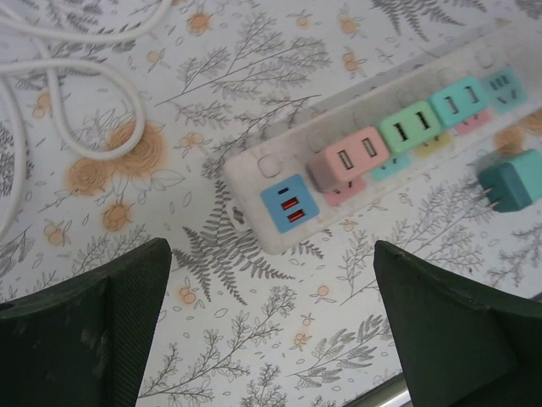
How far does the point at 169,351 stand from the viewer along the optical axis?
25.0 cm

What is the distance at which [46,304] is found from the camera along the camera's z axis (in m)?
0.074

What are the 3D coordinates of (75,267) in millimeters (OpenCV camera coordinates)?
(-144, 48, 247)

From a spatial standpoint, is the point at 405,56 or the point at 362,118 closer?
the point at 362,118

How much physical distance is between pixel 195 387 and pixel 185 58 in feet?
0.859

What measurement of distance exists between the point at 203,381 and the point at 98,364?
18.7 cm

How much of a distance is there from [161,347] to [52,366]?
0.648ft

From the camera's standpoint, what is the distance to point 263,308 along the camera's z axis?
0.862 feet

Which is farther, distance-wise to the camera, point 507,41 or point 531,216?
point 531,216

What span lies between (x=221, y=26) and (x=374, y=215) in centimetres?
20.8

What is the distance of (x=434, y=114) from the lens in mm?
216

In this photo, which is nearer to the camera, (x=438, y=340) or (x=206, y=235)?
(x=438, y=340)

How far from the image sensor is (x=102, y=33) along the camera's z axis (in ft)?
0.880

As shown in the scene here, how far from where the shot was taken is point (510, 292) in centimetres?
29.2

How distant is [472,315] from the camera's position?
0.248ft

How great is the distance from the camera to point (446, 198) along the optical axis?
294 millimetres

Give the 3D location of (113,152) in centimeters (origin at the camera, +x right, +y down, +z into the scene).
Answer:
(-11.7, -3.9, 25.0)
